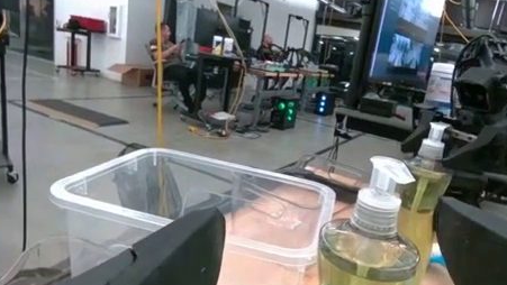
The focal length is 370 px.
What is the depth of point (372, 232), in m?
0.21
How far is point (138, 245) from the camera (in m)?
0.08
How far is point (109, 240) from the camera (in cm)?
32.5
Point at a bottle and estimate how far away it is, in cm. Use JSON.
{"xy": [369, 258], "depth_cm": 20.5}
